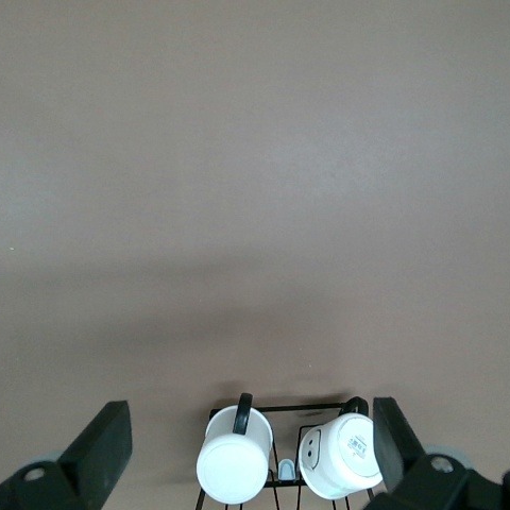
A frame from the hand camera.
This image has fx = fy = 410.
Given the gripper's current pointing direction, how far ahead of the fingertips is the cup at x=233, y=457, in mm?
292 mm.
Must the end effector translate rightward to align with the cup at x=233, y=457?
No.
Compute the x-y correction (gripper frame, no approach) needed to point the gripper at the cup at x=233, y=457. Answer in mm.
Left 41 mm; down 210 mm.
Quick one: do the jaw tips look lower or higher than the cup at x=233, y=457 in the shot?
Higher.
